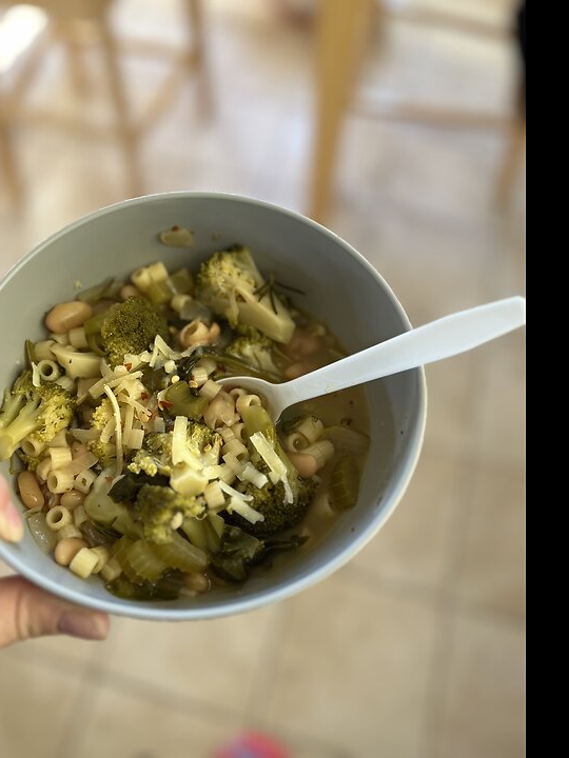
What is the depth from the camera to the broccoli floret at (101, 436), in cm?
31.1
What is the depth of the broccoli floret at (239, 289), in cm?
33.4
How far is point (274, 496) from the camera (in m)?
0.310
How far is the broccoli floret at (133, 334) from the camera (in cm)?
32.1
